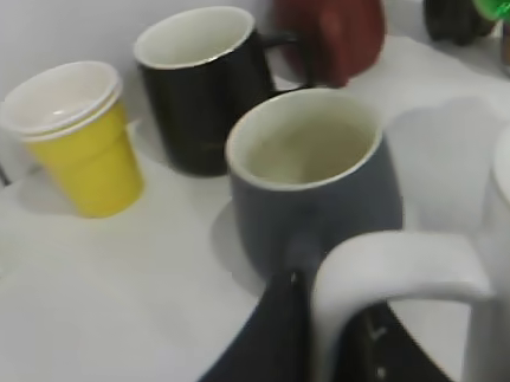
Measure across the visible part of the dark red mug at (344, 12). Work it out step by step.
Physical size ≈ 8.8 cm
Edge pixels: (274, 26), (382, 5)
Apparent size = √((382 − 274)² + (26 − 5)²) = 110 px
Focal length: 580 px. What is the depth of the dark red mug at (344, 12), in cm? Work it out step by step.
Distance from the camera = focal length × physical size ÷ apparent size = 580 × 8.8 ÷ 110 = 46.4 cm
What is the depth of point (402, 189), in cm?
36.3
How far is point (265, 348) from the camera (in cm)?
8.6
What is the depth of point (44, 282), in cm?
35.5
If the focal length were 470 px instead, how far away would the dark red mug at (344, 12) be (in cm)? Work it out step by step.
Distance from the camera = focal length × physical size ÷ apparent size = 470 × 8.8 ÷ 110 = 37.6 cm
